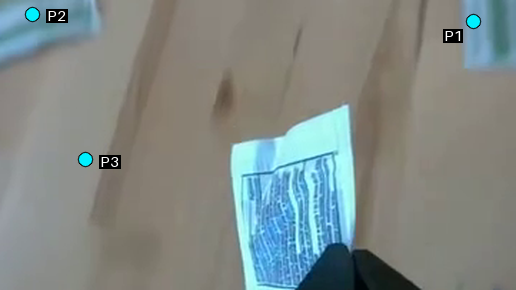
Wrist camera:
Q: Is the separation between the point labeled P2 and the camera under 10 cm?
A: no
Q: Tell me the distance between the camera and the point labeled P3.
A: 22.2 cm
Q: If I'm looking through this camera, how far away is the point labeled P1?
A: 20.2 cm
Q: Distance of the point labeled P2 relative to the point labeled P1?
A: 21.5 cm
